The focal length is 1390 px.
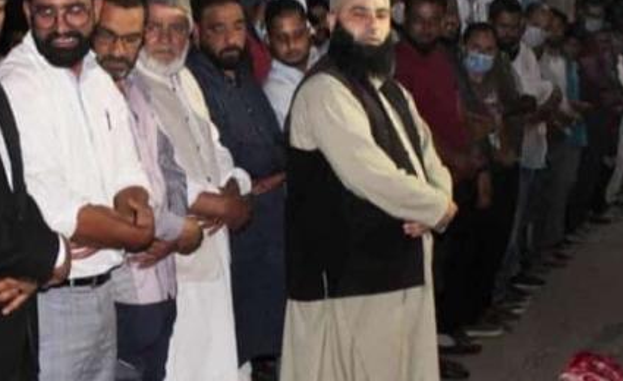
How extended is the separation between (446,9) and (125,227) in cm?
484

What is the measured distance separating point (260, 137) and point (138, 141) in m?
1.64

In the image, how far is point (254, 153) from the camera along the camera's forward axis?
7112 millimetres

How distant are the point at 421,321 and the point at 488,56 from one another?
15.7 ft

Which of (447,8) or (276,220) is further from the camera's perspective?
(447,8)

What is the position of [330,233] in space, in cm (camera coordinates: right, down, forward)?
(8, 18, 569)

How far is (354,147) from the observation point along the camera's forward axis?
5.59 m

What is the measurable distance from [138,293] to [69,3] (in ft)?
3.88

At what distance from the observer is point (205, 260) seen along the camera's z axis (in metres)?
6.06

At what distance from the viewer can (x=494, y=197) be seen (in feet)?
32.8

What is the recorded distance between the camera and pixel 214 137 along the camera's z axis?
644cm

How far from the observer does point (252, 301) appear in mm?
7222

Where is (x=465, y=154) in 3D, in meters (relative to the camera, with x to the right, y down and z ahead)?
(0.97, -0.22, 8.77)

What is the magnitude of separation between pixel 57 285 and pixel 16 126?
58cm

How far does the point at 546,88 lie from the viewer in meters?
11.8

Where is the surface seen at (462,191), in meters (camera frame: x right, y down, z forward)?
(1.00, 0.01, 9.23)

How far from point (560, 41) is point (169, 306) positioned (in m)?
8.64

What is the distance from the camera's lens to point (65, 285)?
4.68 m

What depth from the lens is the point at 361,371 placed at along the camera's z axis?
572cm

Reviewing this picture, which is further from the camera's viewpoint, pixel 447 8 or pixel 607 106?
pixel 607 106

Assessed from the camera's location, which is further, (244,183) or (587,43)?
(587,43)

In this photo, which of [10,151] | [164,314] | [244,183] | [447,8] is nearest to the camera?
[10,151]

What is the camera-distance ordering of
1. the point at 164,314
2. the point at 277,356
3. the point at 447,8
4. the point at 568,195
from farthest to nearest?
the point at 568,195, the point at 447,8, the point at 277,356, the point at 164,314
